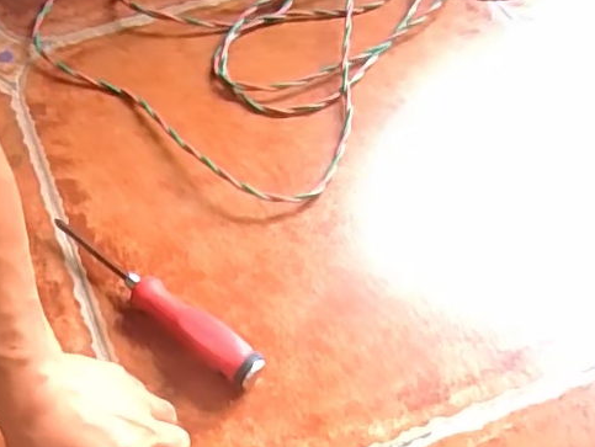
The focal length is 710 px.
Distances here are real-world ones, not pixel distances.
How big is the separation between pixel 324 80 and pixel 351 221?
0.515 ft

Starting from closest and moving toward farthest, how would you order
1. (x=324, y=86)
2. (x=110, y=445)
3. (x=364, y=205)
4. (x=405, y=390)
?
1. (x=110, y=445)
2. (x=405, y=390)
3. (x=364, y=205)
4. (x=324, y=86)

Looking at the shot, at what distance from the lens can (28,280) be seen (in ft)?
1.164

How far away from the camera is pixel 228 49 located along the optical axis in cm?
70.7

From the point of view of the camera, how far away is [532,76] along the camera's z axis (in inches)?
28.63

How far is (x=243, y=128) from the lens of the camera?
0.661 m

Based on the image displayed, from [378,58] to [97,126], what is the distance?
27.9 centimetres

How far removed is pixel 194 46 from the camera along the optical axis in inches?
28.04

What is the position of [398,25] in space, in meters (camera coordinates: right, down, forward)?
(0.096, -0.196, 0.736)

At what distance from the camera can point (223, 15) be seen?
0.735 meters

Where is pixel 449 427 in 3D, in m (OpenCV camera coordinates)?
(0.104, 0.145, 0.509)

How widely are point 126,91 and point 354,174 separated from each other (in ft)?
0.756

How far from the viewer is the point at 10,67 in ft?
2.231

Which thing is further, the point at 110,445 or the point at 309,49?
the point at 309,49

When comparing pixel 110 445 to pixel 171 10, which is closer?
pixel 110 445

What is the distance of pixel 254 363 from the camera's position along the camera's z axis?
492 millimetres

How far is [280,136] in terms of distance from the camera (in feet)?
2.148

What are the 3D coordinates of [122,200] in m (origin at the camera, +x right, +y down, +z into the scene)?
(-0.154, -0.020, 0.604)

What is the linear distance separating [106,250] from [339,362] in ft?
0.684

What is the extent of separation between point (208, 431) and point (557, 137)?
0.425m

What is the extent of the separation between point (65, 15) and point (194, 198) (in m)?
0.276

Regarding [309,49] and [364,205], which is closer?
[364,205]

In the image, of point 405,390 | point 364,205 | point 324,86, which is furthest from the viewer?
point 324,86
